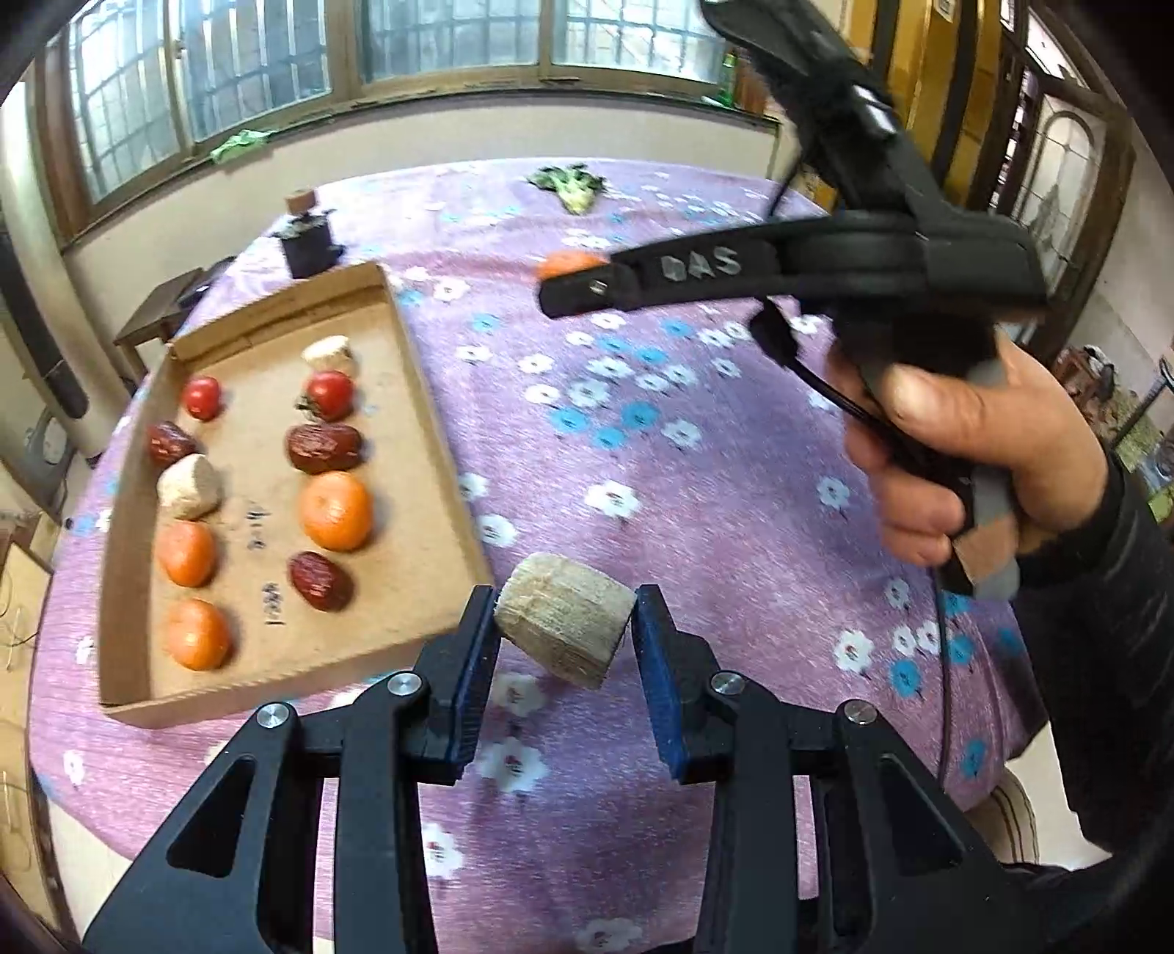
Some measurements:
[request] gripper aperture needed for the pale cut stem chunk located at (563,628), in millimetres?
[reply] around 31 mm
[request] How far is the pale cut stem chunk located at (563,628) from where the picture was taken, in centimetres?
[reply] around 10.0 cm
